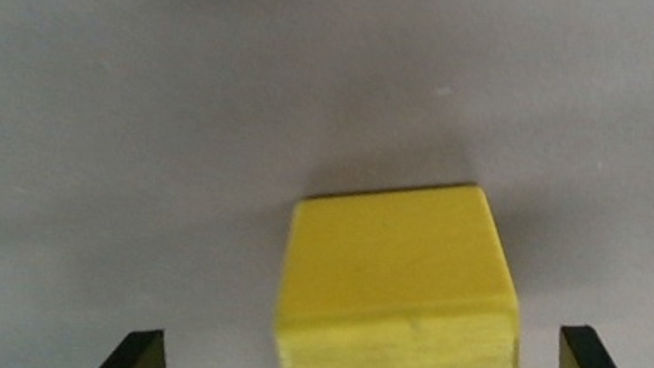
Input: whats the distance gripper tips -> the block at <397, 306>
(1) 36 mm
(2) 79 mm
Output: 1
